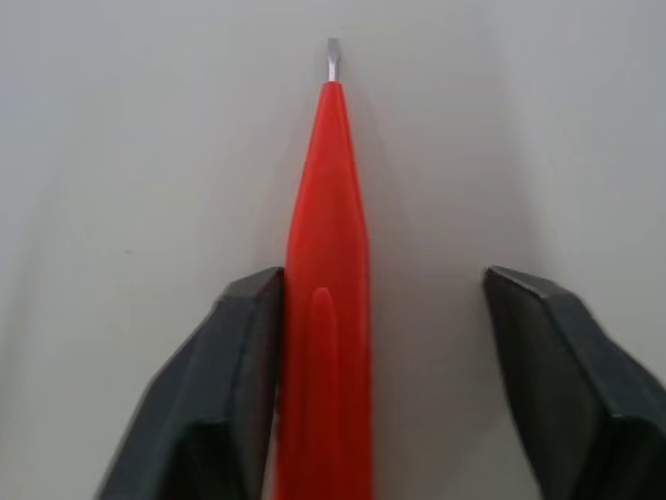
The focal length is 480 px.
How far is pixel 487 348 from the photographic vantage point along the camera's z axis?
97 mm

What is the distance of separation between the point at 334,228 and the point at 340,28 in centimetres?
6.9

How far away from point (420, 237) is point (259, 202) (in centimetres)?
3.7

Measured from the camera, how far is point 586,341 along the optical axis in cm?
6.7

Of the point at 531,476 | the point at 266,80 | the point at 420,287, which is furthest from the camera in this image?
the point at 266,80

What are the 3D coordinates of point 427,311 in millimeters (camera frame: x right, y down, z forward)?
(20, 13, 100)

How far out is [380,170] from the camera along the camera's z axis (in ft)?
0.372

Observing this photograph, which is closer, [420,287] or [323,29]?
[420,287]

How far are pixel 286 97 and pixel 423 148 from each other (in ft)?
0.124

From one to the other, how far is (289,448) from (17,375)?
6.1 cm

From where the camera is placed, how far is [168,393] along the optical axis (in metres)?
0.065

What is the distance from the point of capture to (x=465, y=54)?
5.11 inches

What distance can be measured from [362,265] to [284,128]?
0.045 m

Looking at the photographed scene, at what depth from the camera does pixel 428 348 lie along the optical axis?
0.096m

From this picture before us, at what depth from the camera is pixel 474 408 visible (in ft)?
0.294

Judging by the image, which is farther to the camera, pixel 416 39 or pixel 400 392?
pixel 416 39

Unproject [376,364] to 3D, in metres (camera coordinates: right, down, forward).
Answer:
(0.009, 0.023, 0.094)

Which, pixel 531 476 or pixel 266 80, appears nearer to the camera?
pixel 531 476

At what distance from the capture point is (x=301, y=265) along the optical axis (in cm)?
9.6

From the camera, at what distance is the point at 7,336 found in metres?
0.104

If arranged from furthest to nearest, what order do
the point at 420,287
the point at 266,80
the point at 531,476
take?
the point at 266,80 → the point at 420,287 → the point at 531,476

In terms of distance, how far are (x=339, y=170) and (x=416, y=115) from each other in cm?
3.1

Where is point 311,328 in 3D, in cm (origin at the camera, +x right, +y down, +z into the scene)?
(-0.4, 1.5, 9.0)
